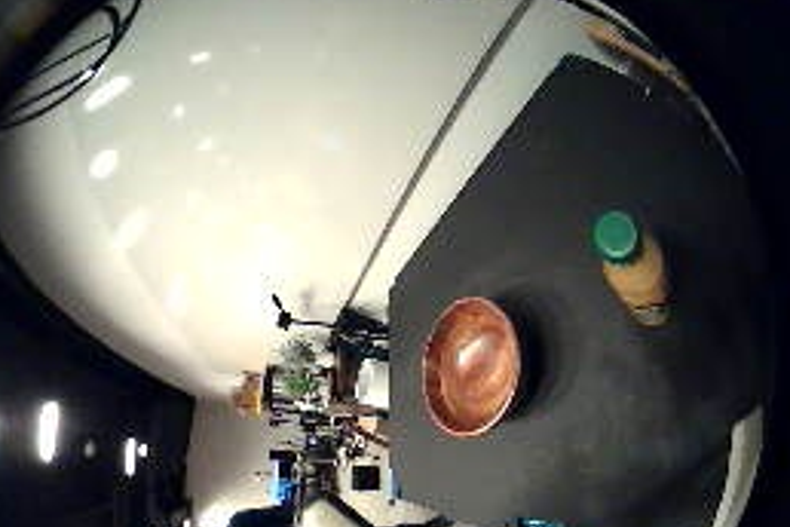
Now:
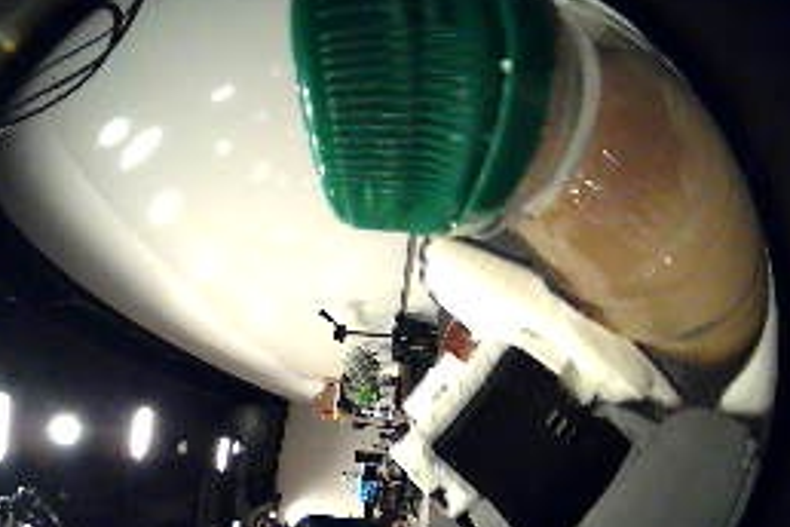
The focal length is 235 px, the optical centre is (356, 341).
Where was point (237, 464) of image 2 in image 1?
[143, 467]
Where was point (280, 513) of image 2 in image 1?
[194, 519]
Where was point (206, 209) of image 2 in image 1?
[184, 166]
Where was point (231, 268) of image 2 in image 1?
[182, 236]
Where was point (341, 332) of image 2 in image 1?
[286, 320]
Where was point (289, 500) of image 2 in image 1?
[201, 505]
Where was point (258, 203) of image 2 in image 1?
[247, 172]
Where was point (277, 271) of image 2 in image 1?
[235, 247]
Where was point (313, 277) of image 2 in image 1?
[272, 259]
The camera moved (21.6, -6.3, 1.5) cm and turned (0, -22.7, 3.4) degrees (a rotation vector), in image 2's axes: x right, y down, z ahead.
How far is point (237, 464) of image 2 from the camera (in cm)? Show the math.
In image 1: (143, 467)
Lens distortion: too large to triangulate
Depth by eye ~ 497.1 cm
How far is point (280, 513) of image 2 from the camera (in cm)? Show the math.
In image 1: (194, 519)
Lens distortion: too large to triangulate
Depth by eye ~ 580.3 cm
